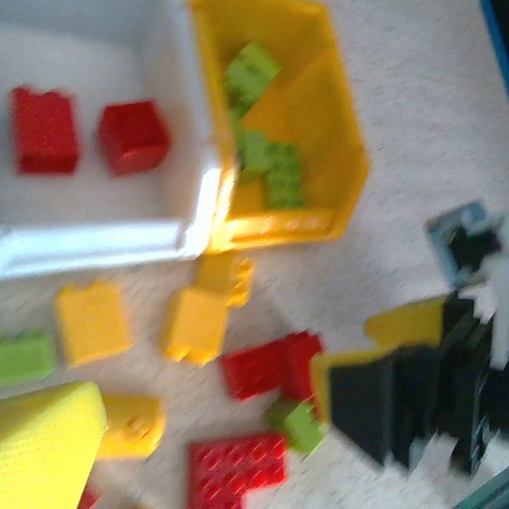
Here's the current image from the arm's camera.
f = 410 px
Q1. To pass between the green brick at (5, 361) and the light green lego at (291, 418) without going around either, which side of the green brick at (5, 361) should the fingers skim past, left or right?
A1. right

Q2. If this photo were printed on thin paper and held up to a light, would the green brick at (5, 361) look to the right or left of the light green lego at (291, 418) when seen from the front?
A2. left

